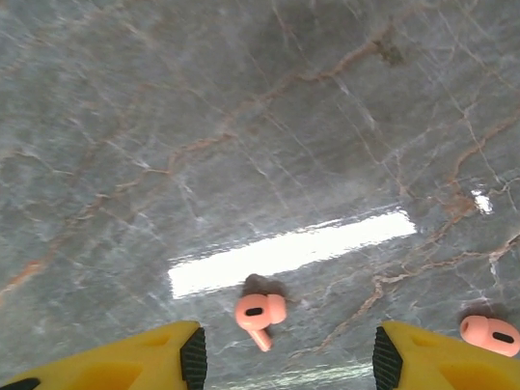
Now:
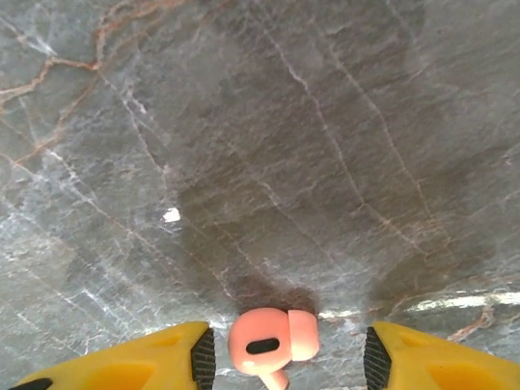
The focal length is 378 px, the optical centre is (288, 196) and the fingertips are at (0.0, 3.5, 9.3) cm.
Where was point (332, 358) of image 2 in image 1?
[298, 327]
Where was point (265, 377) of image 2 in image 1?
[255, 333]
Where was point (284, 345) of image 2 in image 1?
[266, 312]
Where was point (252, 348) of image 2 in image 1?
[249, 313]
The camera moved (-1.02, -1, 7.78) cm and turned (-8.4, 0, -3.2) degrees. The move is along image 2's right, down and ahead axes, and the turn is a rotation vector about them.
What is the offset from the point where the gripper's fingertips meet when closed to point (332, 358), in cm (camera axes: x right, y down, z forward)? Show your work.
In image 1: (298, 327)
Lens distortion: small
Corrected for the turn = (298, 327) rotated by (8.4, 0, 3.2) degrees = (292, 268)
Parallax in y = 268 − 358 = -90 px
Pixels from centre = 268 − 196 = 72 px
Depth = (focal length × move down − pixels from centre × move ahead) ÷ parallax = (378 × (-1) − 72 × 7.78) ÷ (-90) = (-378 − 560.16) ÷ (-90) = -938.16 ÷ (-90) = 10.4 cm
Right of the camera = (x − centre x) × depth ÷ focal length = (332 − 288) × 10.4 ÷ 378 = 1.2 cm
Down from the camera = (y − centre y) × depth ÷ focal length = (358 − 196) × 10.4 ÷ 378 = 4.5 cm
Offset = (right, down, depth) − fingertips = (1.2, 4.5, 10.4) − (0.0, 3.5, 9.3) = (1.2, 1.0, 1.1) cm
Between the fingers? maybe
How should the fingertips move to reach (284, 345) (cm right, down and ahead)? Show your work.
In image 1: (266, 312)
Lens distortion: small
Corrected for the turn = (266, 312) rotated by (8.4, 0, 3.2) degrees = (262, 252)
Parallax in y = 252 − 345 = -93 px
Pixels from centre = 252 − 196 = 56 px
Depth = (focal length × move down − pixels from centre × move ahead) ÷ parallax = (378 × (-1) − 56 × 7.78) ÷ (-93) = (-378 − 435.68) ÷ (-93) = -813.68 ÷ (-93) = 8.7 cm
Right of the camera = (x − centre x) × depth ÷ focal length = (284 − 288) × 8.7 ÷ 378 = -0.1 cm
Down from the camera = (y − centre y) × depth ÷ focal length = (345 − 196) × 8.7 ÷ 378 = 3.4 cm
Offset = (right, down, depth) − fingertips = (-0.1, 3.4, 8.7) − (0.0, 3.5, 9.3) = (-0.1, -0.1, -0.6) cm
Between the fingers? yes
